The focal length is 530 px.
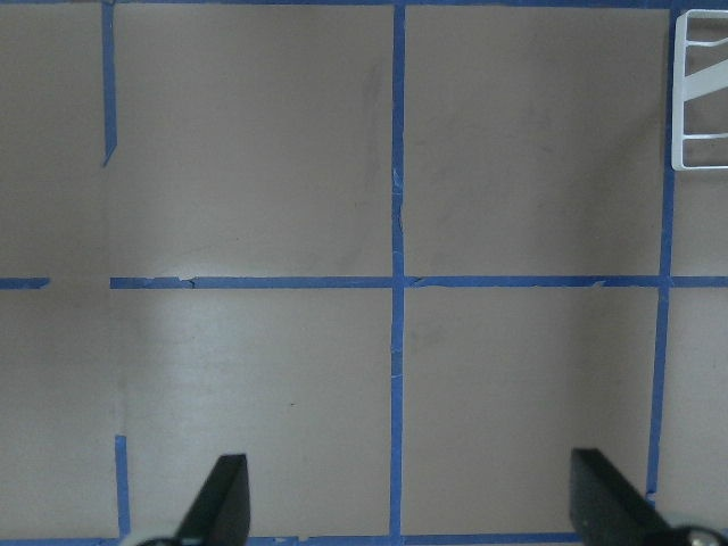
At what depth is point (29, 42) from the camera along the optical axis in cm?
43.4

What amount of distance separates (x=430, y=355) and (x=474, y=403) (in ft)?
0.197

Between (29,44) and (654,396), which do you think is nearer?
(29,44)

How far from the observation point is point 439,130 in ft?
1.479

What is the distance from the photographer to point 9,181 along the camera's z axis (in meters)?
0.444

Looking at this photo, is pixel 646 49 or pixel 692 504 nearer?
pixel 646 49

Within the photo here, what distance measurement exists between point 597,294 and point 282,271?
0.280 metres

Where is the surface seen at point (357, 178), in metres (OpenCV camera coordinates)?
(-0.011, -0.079, 0.453)

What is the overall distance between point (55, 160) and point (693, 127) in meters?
0.549

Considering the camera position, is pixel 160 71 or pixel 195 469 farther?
pixel 195 469

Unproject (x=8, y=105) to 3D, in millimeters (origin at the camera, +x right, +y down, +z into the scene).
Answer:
(-304, -138, 438)

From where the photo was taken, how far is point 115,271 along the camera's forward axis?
0.454 metres

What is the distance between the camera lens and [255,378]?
1.531 ft

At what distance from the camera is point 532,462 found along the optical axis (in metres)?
0.481

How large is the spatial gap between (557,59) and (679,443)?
363 millimetres

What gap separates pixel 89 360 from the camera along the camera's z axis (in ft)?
1.512

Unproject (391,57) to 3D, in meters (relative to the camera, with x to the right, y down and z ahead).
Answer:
(0.018, -0.179, 0.444)

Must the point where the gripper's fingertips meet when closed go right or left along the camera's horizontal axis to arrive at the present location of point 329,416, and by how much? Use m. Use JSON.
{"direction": "left", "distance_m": 0.048}

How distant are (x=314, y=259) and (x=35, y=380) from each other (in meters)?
0.268

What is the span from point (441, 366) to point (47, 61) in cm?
42.5

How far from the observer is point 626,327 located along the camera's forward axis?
1.546 feet

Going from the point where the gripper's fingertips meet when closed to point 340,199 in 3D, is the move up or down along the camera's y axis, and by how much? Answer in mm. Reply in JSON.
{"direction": "up", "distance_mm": 121}

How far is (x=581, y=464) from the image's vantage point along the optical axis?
5.38 inches

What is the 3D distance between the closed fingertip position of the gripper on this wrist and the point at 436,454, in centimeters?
33.9

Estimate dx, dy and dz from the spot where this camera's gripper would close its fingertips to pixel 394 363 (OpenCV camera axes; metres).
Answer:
(0.010, 0.024, 0.309)
